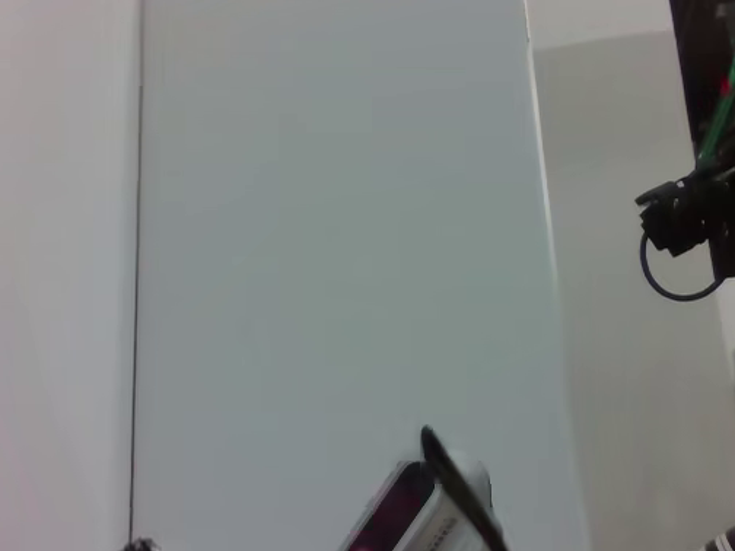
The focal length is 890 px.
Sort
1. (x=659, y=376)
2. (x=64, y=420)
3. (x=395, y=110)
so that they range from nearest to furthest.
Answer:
1. (x=64, y=420)
2. (x=395, y=110)
3. (x=659, y=376)

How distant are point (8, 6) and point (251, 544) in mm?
457

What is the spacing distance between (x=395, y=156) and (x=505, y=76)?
12.0 cm

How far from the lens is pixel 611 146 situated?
192.8cm

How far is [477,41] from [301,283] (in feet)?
0.89

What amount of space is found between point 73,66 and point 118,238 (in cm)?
15.1

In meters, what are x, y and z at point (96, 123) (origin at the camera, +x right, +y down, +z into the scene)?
(-0.240, -0.135, 0.797)

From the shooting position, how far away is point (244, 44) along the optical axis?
2.848ft

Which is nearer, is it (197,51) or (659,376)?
(197,51)

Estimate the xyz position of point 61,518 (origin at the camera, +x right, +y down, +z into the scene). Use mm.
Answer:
(-224, 178, 650)

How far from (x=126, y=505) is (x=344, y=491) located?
188 mm

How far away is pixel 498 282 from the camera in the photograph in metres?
0.73

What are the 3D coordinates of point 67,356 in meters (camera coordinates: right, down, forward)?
(-0.232, 0.063, 0.690)

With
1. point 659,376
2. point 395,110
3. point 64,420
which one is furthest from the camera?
point 659,376

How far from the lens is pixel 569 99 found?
6.516 feet

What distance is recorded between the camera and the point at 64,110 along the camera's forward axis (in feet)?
2.45

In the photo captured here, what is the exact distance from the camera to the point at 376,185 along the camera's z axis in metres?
0.79

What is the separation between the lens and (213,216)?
2.665 feet

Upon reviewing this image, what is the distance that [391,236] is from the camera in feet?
2.51

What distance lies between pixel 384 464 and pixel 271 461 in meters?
0.10

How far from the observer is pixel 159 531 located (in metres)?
0.73

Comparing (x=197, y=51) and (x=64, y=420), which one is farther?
(x=197, y=51)

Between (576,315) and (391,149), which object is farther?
(576,315)
